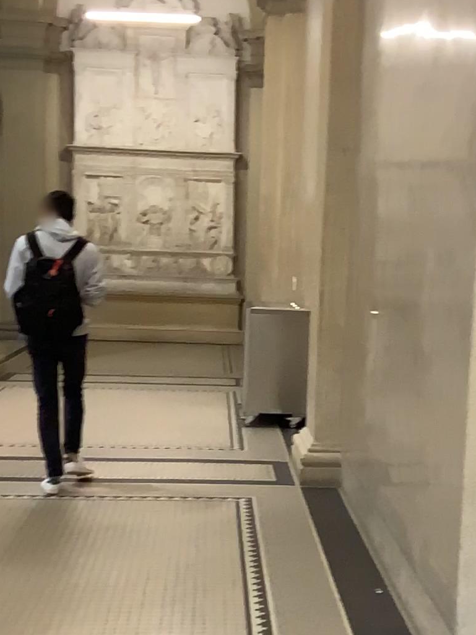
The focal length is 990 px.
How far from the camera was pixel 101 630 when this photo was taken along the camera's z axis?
3.85 meters

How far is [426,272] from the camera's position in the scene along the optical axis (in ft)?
12.7

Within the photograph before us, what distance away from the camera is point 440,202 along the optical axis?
3671 mm

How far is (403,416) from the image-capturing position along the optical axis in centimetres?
438

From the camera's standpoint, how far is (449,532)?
11.0ft

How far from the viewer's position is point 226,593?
429cm

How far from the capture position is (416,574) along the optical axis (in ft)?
13.2

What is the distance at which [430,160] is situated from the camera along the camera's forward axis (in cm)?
383
